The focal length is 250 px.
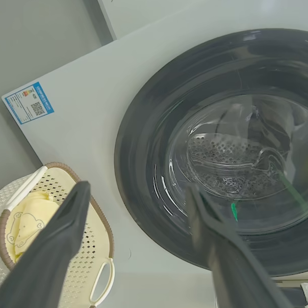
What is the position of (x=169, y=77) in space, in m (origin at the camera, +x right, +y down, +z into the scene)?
(0.023, -0.115, 0.381)

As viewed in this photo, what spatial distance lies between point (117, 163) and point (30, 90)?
21.4 centimetres

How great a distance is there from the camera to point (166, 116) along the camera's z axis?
0.43 meters

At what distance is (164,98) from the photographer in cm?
40.6

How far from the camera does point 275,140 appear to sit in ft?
1.53

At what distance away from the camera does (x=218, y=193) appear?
0.55 metres

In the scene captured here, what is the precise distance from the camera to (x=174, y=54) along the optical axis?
38.4cm

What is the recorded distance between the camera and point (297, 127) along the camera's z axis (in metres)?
0.43

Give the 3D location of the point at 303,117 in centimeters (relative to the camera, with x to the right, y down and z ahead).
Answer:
(23.7, -5.8, 41.3)

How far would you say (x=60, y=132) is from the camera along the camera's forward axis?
49.0 cm

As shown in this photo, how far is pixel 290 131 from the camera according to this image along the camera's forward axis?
442 mm

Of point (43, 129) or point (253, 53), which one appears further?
point (43, 129)

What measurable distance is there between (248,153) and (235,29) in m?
0.24

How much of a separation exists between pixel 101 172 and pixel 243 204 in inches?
12.14

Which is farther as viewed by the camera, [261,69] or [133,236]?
[133,236]

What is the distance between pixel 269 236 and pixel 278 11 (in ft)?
1.30

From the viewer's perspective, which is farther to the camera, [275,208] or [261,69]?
[275,208]

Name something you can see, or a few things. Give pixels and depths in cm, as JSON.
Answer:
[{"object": "door", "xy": [264, 152], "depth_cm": 49.1}]
